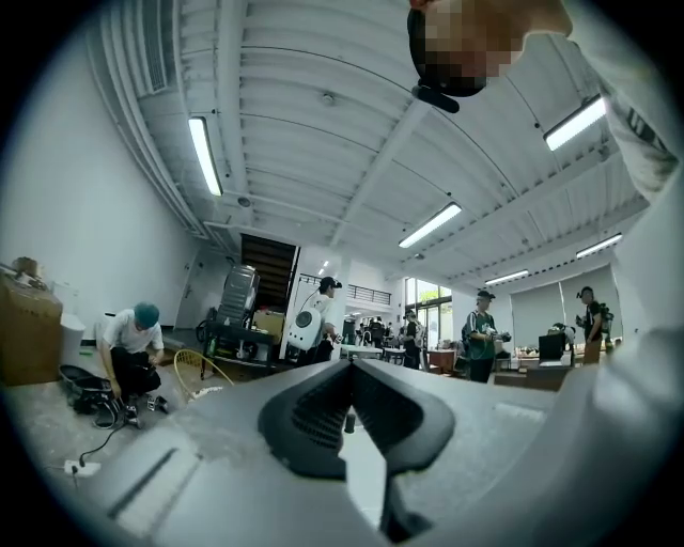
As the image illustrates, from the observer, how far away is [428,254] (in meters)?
3.02

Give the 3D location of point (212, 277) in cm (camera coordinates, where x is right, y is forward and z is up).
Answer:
(-357.5, 355.4, 0.4)

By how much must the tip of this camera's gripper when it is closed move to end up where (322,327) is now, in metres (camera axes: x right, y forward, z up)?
(-0.252, 1.442, -0.446)

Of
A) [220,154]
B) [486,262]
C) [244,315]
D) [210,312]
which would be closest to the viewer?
[220,154]

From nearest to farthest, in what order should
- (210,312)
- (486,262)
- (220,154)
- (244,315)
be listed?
(220,154) → (244,315) → (486,262) → (210,312)

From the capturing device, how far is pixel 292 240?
9.771 ft

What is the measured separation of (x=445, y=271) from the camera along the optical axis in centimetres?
393.0

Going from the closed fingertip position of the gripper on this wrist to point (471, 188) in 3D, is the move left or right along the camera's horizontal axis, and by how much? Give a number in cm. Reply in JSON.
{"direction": "right", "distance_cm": 157.7}

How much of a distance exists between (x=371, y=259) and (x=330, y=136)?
252.4cm

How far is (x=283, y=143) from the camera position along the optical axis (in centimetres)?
140.8

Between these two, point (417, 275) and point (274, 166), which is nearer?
point (274, 166)

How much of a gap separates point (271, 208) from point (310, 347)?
2304 mm

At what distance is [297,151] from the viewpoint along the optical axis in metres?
1.50

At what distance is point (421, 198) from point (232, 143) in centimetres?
241.1

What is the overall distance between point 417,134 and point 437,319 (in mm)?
5910

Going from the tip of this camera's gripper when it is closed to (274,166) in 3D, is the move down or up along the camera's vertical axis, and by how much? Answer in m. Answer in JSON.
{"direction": "up", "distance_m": 1.455}

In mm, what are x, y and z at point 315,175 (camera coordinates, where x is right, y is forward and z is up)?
(-392, 1826, 1293)

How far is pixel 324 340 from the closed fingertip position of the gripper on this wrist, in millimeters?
1617

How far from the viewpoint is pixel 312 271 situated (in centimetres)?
476.7

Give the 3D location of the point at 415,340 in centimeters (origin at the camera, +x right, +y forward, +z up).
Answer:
(123.4, 267.5, -113.8)

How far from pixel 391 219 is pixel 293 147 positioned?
5.654ft

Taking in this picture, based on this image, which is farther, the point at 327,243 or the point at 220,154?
the point at 327,243

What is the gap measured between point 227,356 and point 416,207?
353.4 cm

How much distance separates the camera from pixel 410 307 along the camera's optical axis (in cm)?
539.3

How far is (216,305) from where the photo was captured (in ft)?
11.72

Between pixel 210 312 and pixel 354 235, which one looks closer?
pixel 354 235

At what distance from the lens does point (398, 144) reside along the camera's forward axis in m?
1.21
